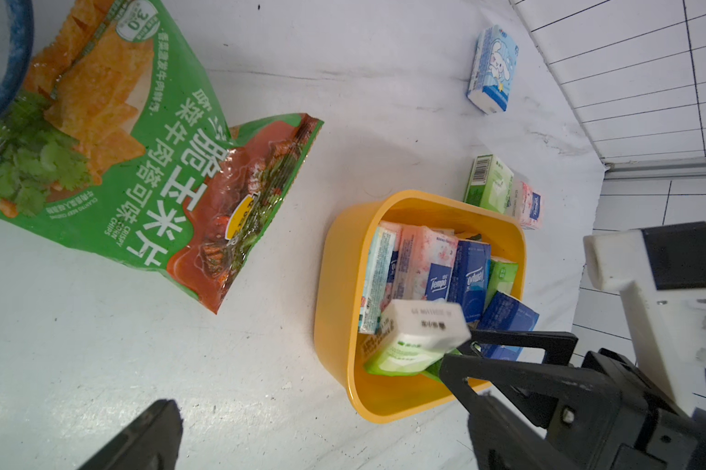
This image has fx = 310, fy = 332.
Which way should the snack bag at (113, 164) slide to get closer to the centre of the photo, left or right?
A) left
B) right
B) right
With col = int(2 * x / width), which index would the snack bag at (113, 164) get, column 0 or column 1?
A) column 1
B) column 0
B) column 0
